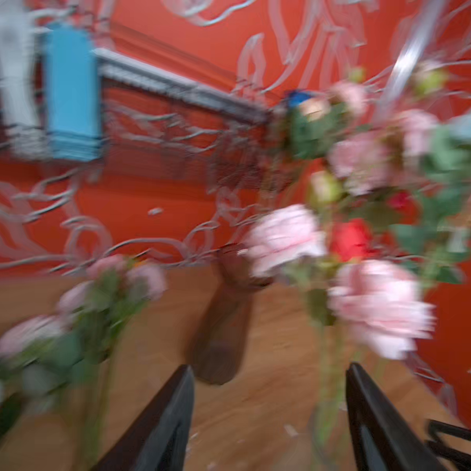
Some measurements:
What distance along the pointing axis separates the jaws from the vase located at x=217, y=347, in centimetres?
23.6 centimetres more.

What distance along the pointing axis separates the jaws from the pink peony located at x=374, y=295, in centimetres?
9.8 centimetres more.

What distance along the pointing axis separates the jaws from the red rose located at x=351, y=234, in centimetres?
20.0 centimetres more.

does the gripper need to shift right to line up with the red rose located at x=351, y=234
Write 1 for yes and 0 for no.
1

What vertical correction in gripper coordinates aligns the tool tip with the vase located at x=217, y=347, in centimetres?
The TCP, moving up or down in the gripper's own frame to center on the vase located at x=217, y=347, needs to go 26.3 centimetres down.

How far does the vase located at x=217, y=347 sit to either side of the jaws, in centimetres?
7.5 centimetres to the left, roughly.

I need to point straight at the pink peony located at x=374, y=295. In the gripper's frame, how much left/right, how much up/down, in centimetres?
It's 8.5 centimetres to the right and 4.8 centimetres down.

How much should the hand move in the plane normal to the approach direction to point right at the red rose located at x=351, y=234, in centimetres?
In the tool frame, pointing the fingers straight at the red rose located at x=351, y=234 calls for a shift of 9.8 centimetres to the right and 5.3 centimetres down.

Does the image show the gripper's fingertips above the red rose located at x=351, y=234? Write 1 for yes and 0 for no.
0.

